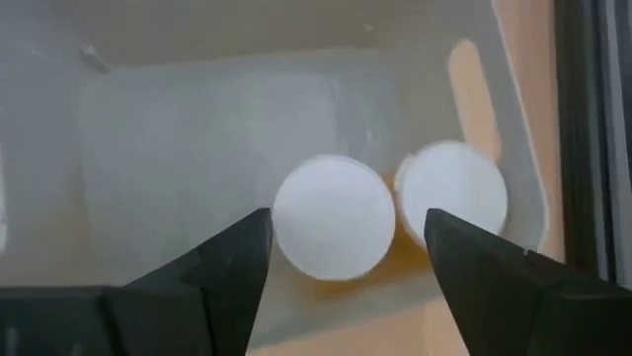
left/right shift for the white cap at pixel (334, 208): 3 millimetres left
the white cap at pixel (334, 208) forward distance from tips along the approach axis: 14 millimetres
